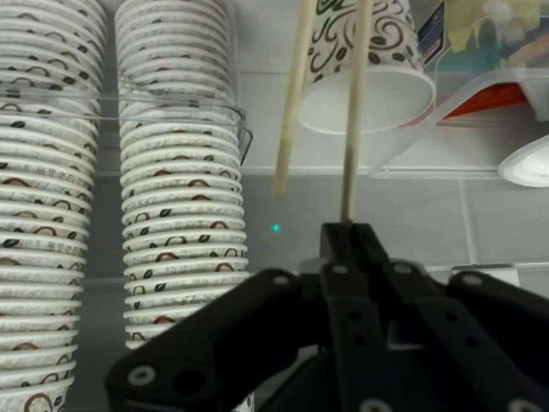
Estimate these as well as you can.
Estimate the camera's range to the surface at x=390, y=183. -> 17.2 in
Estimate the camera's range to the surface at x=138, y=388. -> 3.2 in
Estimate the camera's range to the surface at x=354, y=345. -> 3.4 in
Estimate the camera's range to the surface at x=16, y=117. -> 10.3 in
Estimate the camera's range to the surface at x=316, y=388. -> 3.3 in
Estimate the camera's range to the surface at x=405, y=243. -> 16.8 in
